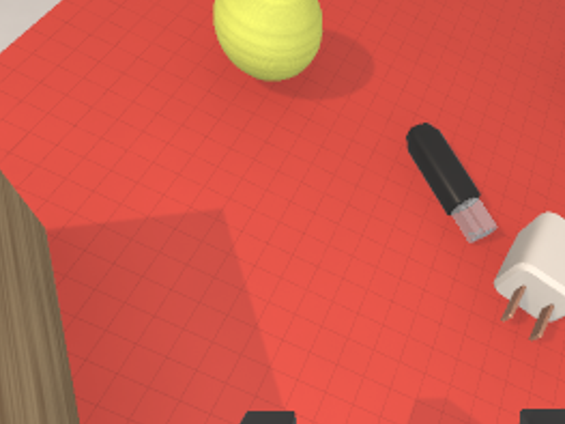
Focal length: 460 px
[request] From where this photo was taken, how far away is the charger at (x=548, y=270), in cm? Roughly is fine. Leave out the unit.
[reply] 15
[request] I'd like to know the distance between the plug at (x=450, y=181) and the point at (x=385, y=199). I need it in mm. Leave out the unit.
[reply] 27
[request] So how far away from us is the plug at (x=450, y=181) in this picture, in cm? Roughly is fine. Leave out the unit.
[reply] 18
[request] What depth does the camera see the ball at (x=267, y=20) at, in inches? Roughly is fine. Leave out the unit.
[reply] 7
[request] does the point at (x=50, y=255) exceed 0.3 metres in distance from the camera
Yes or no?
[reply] No.
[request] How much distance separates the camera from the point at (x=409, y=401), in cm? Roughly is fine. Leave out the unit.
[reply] 15
